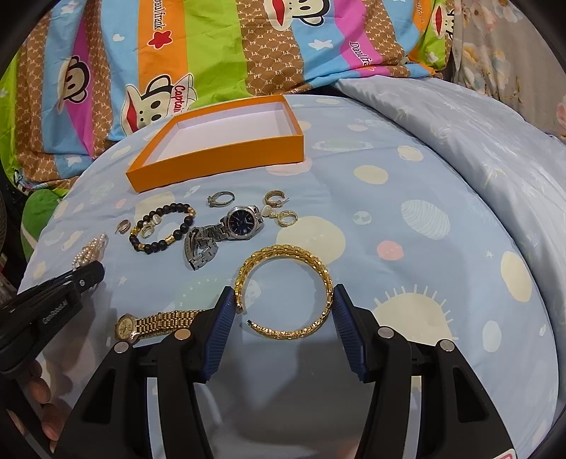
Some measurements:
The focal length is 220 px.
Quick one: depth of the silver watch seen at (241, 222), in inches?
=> 6.3 in.
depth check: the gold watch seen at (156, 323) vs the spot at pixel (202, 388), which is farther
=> The gold watch seen at (156, 323).
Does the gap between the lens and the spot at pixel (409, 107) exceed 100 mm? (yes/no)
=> Yes.
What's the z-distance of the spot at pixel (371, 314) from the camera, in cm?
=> 8.7 cm.
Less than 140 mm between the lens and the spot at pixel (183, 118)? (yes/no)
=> No.
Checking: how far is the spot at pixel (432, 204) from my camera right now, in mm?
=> 170 mm.
